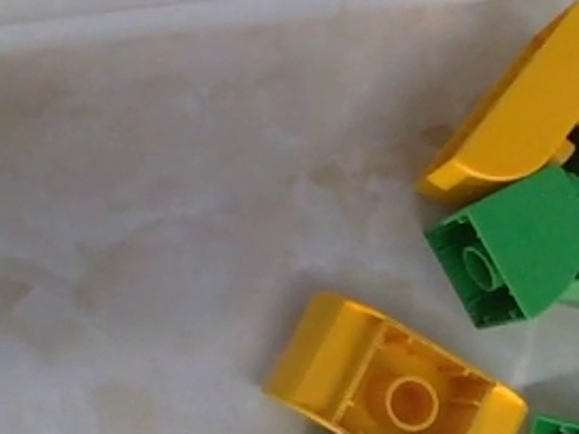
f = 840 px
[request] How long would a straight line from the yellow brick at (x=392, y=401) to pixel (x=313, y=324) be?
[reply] approx. 2.8 cm
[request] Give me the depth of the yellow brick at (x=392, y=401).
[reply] approx. 21.7 cm
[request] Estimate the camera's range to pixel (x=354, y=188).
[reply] approx. 24.8 cm
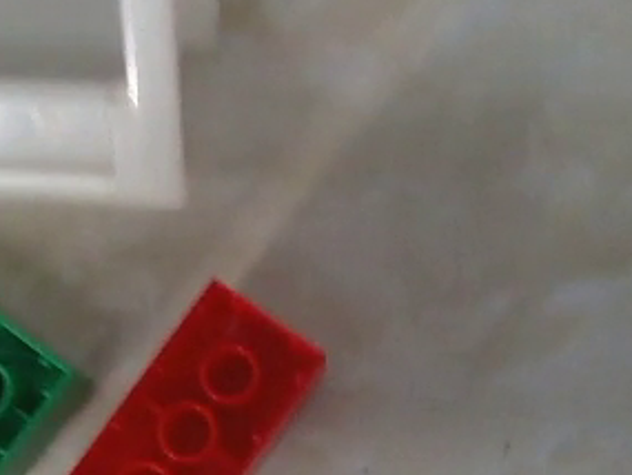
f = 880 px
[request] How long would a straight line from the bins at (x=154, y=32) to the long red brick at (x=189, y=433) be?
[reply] approx. 8.6 cm
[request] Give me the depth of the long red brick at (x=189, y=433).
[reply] approx. 19.1 cm
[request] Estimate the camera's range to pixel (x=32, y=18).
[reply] approx. 24.2 cm
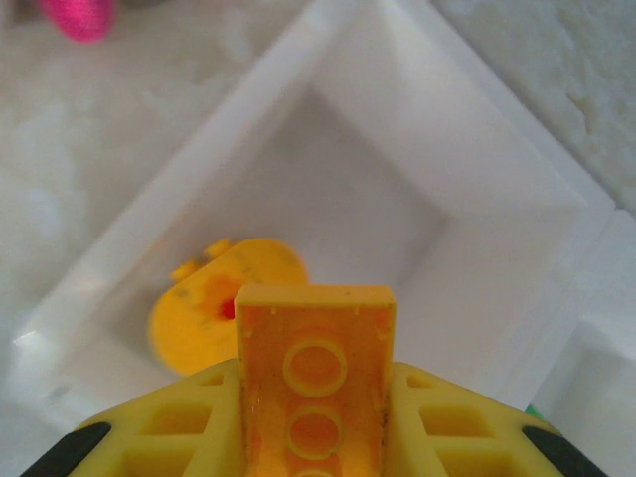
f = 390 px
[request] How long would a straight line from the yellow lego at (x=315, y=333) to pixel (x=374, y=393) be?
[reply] approx. 1.7 cm
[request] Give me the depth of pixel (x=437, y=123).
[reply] approx. 14.7 cm
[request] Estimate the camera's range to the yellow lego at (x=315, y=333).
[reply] approx. 7.2 cm
